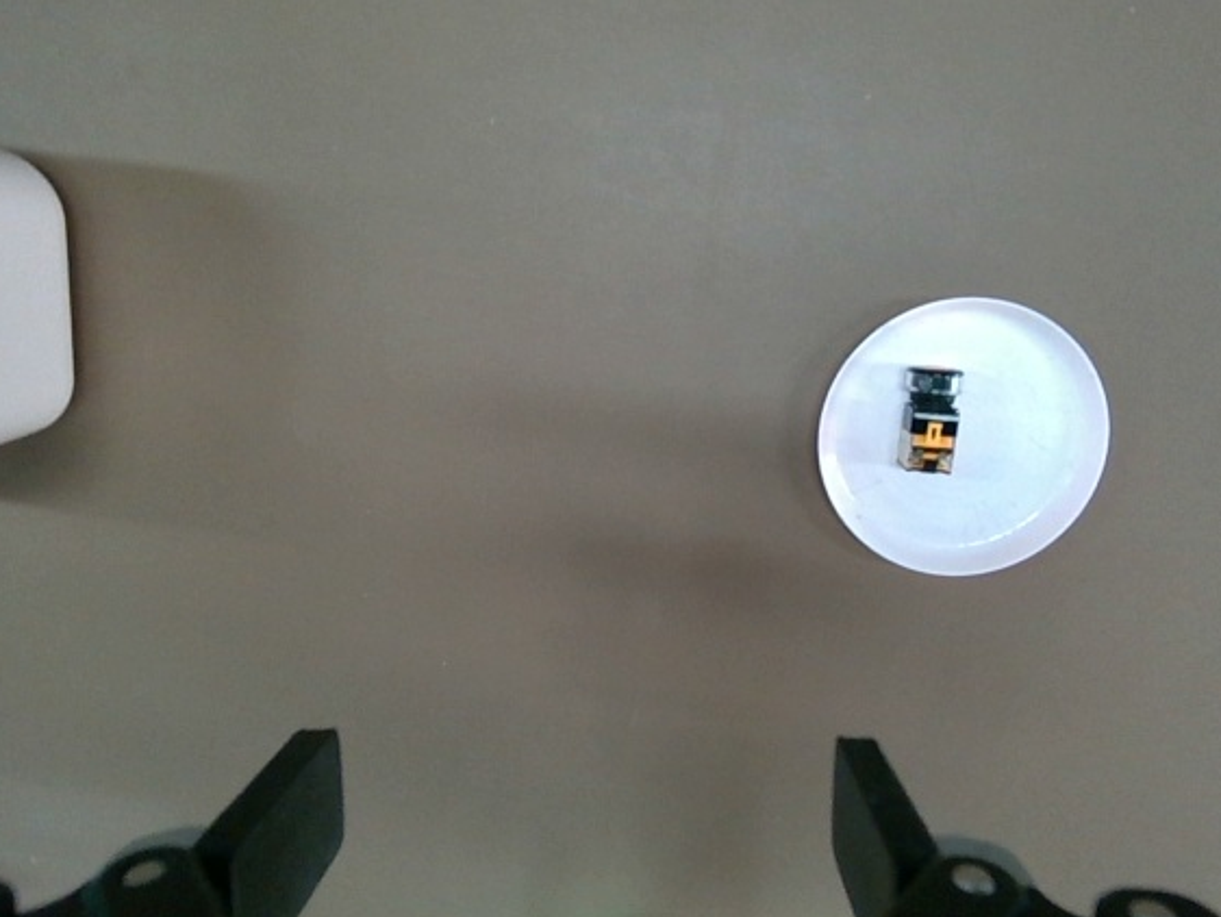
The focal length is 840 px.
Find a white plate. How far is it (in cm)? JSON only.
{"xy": [1033, 409], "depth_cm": 55.2}
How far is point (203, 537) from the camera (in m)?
0.63
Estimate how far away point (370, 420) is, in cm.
59.5
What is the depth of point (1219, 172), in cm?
51.2
